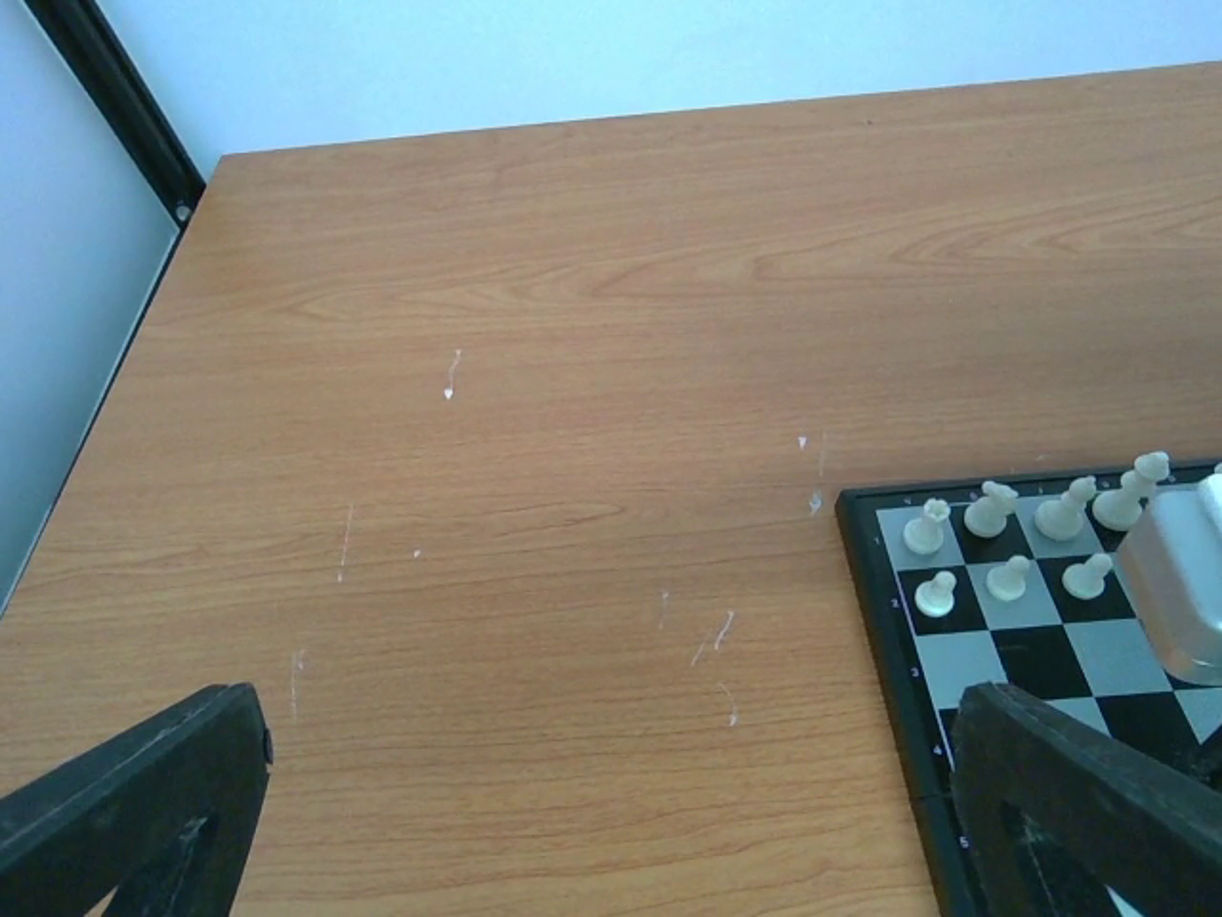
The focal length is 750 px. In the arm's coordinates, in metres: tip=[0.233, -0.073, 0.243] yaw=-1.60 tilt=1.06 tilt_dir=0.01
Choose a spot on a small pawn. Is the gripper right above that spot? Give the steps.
Small pawn: pixel (1062, 514)
Spot straight below the gripper: (651, 910)
Gap right in the picture ≈ 0.193 m
Gap up in the picture ≈ 0.151 m
Picture right, in the arm's axes = (cos(yaw), sin(yaw)) = (cos(-1.60), sin(-1.60)) = (-0.029, -1.000)
Picture up, in the arm's axes = (-sin(yaw), cos(yaw)) = (1.000, -0.029)
Move = gap right × picture right + gap up × picture up = 0.193 × (-0.029, -1.000) + 0.151 × (1.000, -0.029) = (0.145, -0.197) m
Goal = tip + move = (0.233, -0.073) + (0.145, -0.197) = (0.378, -0.270) m
Distance to move = √(0.145² + (-0.197)²) = 0.245 m
Lined up (within 0.02 m)? 0.245 ≥ 0.02, so no
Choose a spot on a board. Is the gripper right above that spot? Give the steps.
Board: pixel (1072, 650)
Spot straight below the gripper: (651, 910)
Gap right in the picture ≈ 0.180 m
Gap up in the picture ≈ 0.091 m
Picture right, in the arm's axes = (cos(yaw), sin(yaw)) = (cos(-1.60), sin(-1.60)) = (-0.029, -1.000)
Picture up, in the arm's axes = (-sin(yaw), cos(yaw)) = (1.000, -0.029)
Move = gap right × picture right + gap up × picture up = 0.180 × (-0.029, -1.000) + 0.091 × (1.000, -0.029) = (0.086, -0.183) m
Goal = tip + move = (0.233, -0.073) + (0.086, -0.183) = (0.319, -0.256) m
Distance to move = √(0.086² + (-0.183)²) = 0.202 m
Lined up (within 0.02 m)? 0.202 ≥ 0.02, so no
